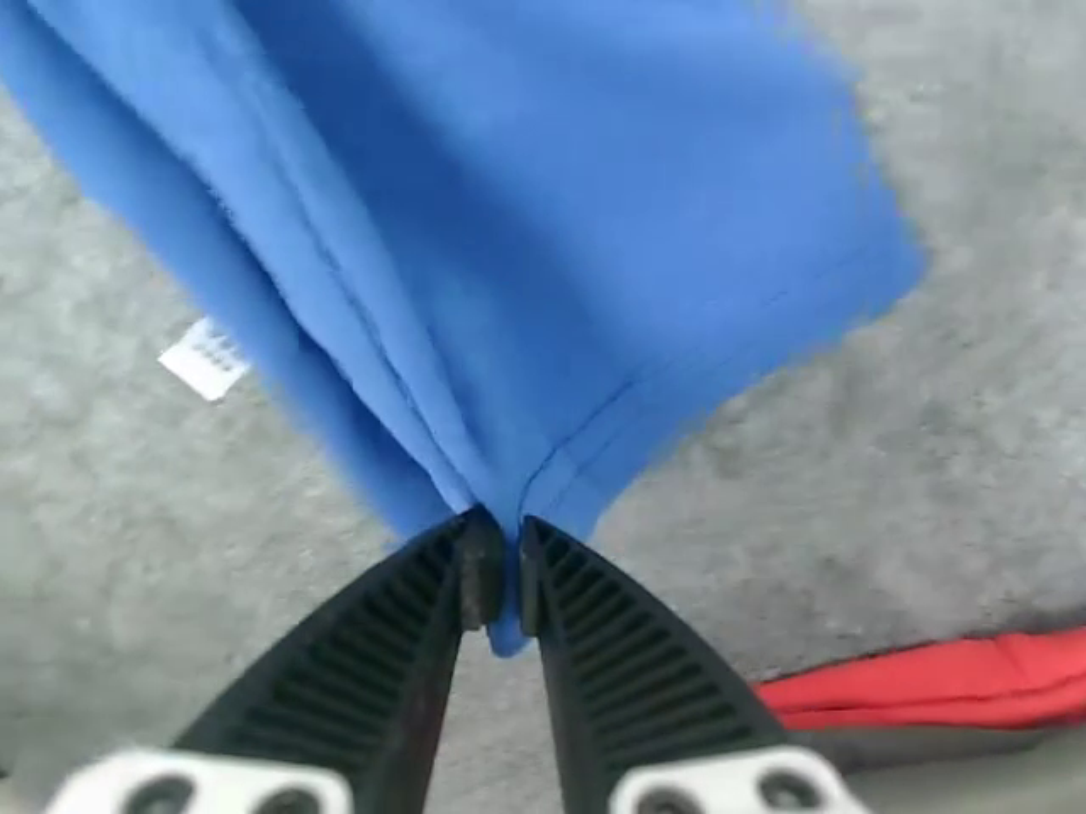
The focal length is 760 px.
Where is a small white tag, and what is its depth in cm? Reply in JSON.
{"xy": [206, 356], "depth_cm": 17.8}
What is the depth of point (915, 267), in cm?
18.9
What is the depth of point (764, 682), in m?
0.233
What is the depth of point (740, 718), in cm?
8.5
